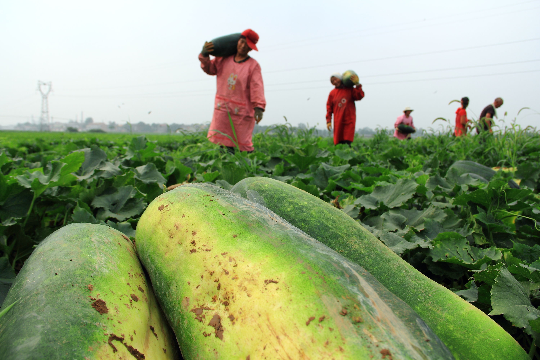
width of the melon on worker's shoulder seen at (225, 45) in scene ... 0.26 meters
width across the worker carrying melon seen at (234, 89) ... 0.57 meters
